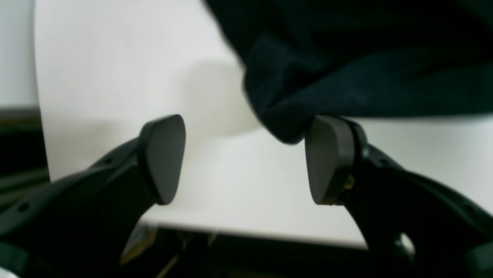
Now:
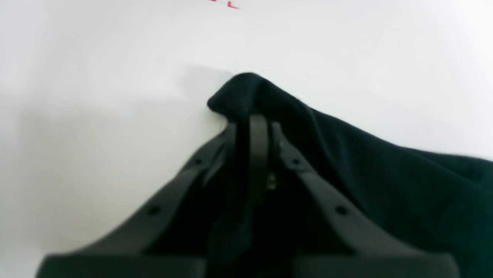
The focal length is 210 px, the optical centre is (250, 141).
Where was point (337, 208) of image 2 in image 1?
on the gripper
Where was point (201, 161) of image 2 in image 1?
on the gripper
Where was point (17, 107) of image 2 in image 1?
out of view
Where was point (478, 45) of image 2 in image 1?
out of view
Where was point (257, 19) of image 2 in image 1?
out of view
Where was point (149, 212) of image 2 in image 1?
on the gripper
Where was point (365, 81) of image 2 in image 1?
out of view
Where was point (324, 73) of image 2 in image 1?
out of view
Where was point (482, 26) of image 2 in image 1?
out of view
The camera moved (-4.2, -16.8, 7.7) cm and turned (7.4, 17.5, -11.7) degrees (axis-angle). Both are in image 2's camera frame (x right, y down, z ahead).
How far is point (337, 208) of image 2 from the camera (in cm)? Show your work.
Same point in image 1: it moves with the camera, so can't triangulate
Depth ≈ 6.4 cm
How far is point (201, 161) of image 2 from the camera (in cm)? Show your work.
Same point in image 1: it moves with the camera, so can't triangulate
Depth ≈ 8.7 cm
